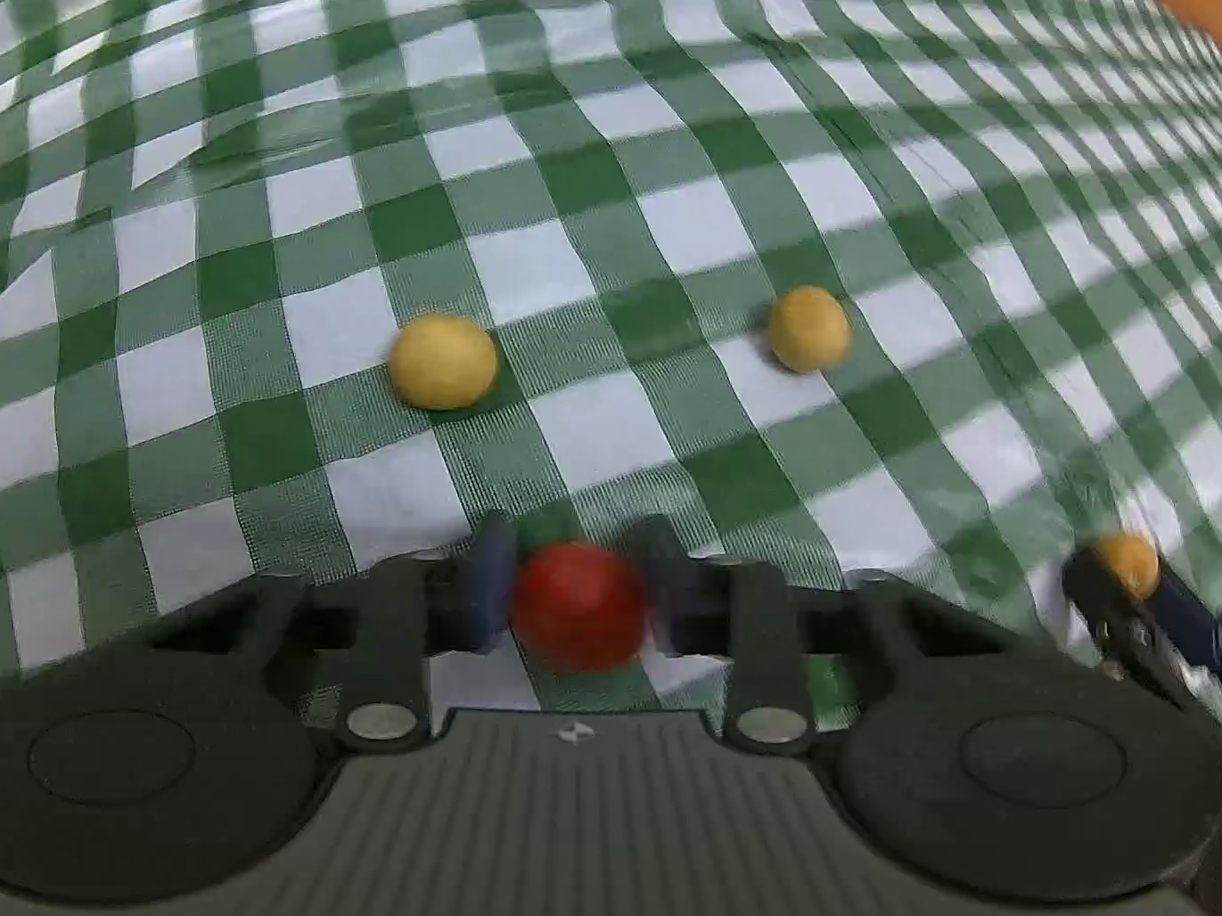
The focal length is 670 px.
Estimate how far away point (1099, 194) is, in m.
0.259
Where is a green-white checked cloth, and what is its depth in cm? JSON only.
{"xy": [259, 69], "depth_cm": 23.2}
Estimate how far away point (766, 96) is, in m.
0.250
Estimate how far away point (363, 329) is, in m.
0.185
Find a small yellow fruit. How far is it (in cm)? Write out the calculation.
Position in the image: (443, 363)
Opposite edges: (389, 362), (497, 362)
Apparent size = 497 - 389 = 108 px
True size ≈ 2.9 cm
Distance from the camera = focal length × true size / apparent size = 670 × 2.9 / 108 = 18.0 cm
